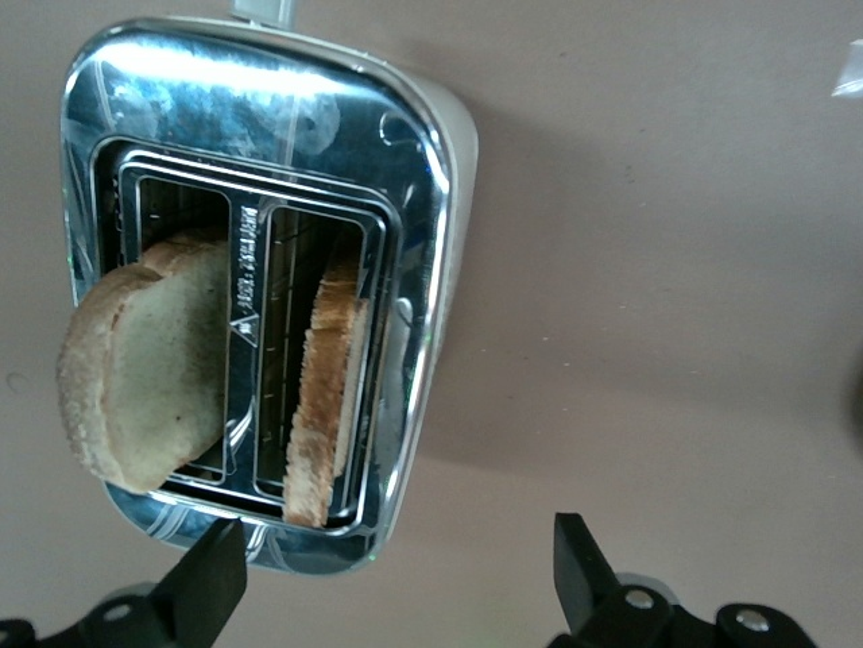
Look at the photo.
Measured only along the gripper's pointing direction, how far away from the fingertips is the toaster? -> That'd be 2.3 cm.
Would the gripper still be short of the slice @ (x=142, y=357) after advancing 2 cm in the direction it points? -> yep
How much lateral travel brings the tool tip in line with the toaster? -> Close to 4.4 cm to the left.
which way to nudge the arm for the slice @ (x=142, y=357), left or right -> I'd say left.
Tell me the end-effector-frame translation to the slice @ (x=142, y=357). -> It's 10.1 cm to the left, 4.9 cm up and 3.6 cm forward in the gripper's frame.
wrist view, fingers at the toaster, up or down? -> Nudge it up.
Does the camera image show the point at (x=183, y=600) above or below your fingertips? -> The point at (x=183, y=600) appears below the fingertips in the camera image.
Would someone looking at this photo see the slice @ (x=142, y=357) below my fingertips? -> Nope.
